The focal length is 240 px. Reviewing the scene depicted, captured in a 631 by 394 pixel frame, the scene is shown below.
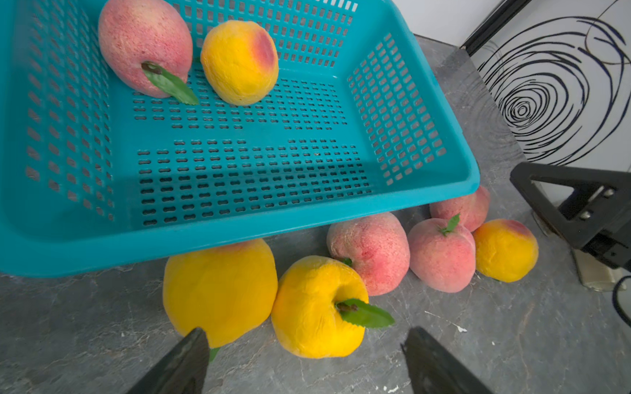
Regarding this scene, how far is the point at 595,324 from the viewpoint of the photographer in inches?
17.48

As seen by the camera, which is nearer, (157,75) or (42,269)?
(42,269)

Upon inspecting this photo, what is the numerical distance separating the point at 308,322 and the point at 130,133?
8.60 inches

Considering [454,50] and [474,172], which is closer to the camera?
[474,172]

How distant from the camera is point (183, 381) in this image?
7.4 centimetres

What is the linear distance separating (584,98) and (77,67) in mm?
826

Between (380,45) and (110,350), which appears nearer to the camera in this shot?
(110,350)

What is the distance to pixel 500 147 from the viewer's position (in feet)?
1.77

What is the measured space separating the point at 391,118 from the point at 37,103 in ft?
1.03

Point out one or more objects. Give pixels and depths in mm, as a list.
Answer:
- leafed yellow peach [318,307]: 171 mm
- table [70,338]: 157 mm

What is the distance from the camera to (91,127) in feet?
0.56

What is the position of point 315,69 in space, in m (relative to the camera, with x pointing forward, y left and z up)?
(0.352, 0.001, 0.171)

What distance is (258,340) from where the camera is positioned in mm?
206

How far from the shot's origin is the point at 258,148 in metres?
0.27

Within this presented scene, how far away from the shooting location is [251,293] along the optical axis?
0.514 feet

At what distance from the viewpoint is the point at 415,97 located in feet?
0.97

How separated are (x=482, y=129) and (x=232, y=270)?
586 millimetres

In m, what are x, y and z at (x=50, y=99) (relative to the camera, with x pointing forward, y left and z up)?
(0.135, 0.153, 0.053)
